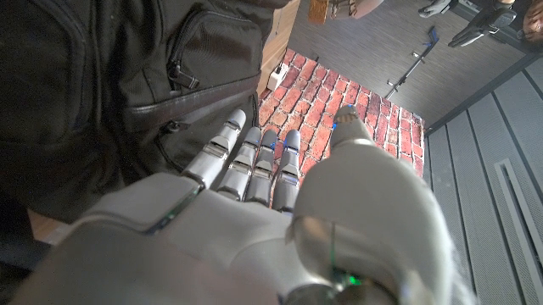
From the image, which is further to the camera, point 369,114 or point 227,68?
point 369,114

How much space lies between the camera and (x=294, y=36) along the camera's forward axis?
76.86 inches

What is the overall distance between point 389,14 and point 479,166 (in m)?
1.357

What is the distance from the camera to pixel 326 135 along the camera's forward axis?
0.853 meters

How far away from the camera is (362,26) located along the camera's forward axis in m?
1.734

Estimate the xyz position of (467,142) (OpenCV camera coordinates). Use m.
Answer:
(1.704, -0.135, 1.672)

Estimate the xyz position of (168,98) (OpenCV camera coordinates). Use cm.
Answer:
(-9.7, -5.1, 17.1)

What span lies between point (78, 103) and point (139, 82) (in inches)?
1.51

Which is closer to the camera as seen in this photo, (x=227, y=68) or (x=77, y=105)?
(x=77, y=105)

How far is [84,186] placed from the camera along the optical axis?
146 mm

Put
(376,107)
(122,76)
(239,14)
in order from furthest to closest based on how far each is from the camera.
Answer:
(376,107) > (239,14) > (122,76)

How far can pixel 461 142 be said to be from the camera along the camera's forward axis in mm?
1713

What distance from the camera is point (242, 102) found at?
342 mm

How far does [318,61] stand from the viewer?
2.044 meters

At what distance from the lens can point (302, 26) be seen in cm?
188.0

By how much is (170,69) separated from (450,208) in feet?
6.480

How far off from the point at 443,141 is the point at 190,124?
8.110ft

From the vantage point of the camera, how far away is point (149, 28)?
0.430ft

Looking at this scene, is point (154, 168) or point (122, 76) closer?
point (122, 76)

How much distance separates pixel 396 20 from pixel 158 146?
2167mm

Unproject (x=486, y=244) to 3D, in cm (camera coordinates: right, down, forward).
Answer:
(128.4, 47.9, 114.4)

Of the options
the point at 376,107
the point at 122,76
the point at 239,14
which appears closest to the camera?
the point at 122,76

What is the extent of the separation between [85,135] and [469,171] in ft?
7.141
